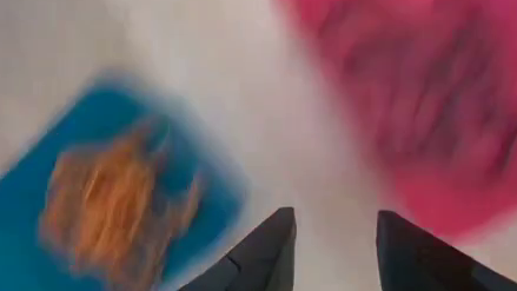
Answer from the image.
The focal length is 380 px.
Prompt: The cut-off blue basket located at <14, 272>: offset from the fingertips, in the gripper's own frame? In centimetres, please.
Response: 23.1 centimetres left, 12.8 centimetres down and 14.4 centimetres forward

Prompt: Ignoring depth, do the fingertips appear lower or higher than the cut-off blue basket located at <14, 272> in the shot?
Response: Higher

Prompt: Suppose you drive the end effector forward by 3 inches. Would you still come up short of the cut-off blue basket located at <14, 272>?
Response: Yes

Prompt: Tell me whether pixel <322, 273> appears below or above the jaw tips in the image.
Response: Below

